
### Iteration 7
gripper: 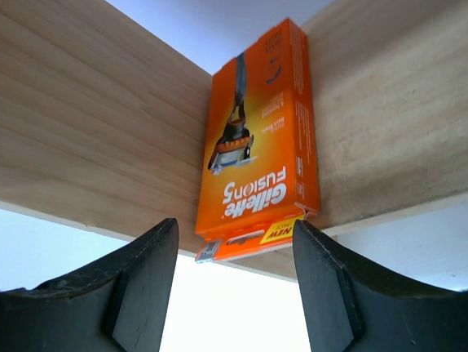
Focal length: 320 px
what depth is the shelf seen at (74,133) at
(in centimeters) 22.0 cm
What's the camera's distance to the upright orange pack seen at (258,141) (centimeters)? 24.2 cm
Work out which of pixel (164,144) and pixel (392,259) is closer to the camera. pixel (164,144)

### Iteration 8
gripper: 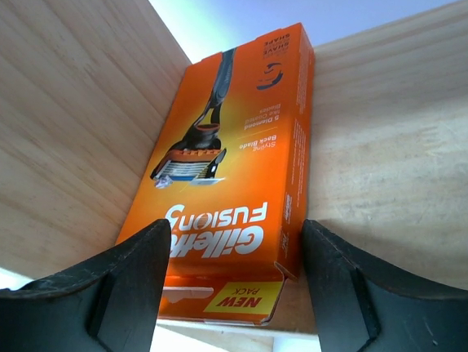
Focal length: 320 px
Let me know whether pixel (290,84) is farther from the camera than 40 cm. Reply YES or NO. NO

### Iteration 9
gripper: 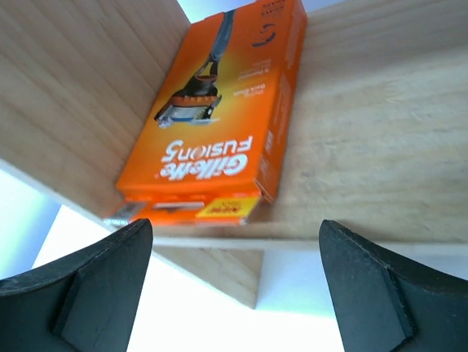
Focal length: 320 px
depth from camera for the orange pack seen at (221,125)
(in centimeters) 19.3 cm
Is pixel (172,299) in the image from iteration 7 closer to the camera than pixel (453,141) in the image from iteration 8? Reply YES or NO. NO

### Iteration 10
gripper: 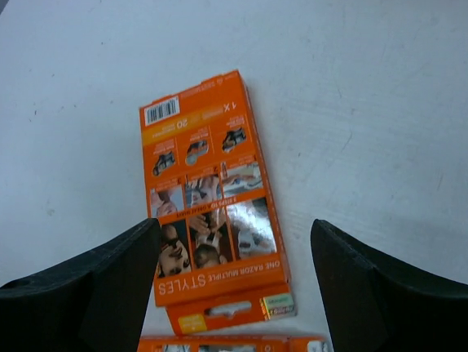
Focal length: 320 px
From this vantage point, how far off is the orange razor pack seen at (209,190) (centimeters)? 24.6 cm
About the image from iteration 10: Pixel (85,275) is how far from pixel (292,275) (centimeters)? 17.6 cm
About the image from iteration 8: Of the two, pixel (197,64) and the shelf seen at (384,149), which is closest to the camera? the shelf seen at (384,149)
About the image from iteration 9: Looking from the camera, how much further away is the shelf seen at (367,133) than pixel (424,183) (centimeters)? 2.8 cm
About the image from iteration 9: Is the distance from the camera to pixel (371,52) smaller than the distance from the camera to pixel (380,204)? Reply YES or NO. NO
